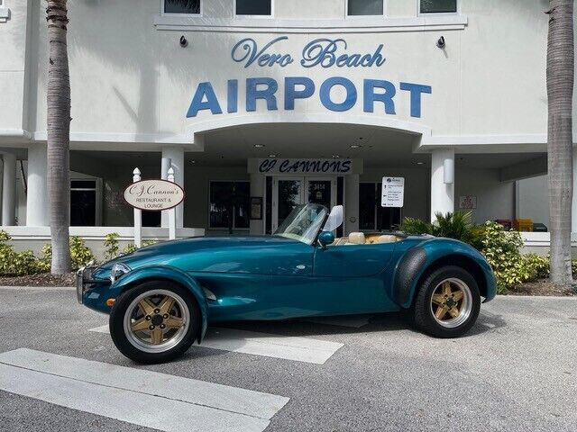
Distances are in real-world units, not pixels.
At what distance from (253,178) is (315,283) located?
36.2 feet

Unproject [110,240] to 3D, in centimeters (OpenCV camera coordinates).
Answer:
(-382, 53, 953)

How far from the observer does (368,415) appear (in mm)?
2973

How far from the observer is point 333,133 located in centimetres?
1087

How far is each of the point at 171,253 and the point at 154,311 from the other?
2.00 ft

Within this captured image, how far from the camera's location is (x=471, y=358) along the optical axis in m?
4.09

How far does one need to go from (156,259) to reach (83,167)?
11.5 meters

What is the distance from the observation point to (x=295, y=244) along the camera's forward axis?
178 inches

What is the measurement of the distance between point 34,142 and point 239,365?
8437 millimetres

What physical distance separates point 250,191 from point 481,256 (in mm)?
11340

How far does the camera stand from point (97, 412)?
2.99 metres

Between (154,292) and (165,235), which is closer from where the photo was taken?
(154,292)

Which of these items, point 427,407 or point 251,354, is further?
point 251,354

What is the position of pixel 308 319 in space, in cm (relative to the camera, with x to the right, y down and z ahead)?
(24, 125, 535)

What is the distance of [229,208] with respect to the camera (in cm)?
1752

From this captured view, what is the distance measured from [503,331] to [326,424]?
3.13 metres

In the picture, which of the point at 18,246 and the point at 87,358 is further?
the point at 18,246

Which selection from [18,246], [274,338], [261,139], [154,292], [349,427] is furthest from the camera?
[261,139]

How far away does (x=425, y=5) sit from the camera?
32.3 ft

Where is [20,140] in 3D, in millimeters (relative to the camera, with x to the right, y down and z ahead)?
(-5787, -1624, 9594)

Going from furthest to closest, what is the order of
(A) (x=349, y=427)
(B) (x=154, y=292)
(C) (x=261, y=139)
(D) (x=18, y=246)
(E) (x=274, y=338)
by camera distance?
(C) (x=261, y=139), (D) (x=18, y=246), (E) (x=274, y=338), (B) (x=154, y=292), (A) (x=349, y=427)

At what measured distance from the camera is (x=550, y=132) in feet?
25.9

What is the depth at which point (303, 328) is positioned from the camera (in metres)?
4.97
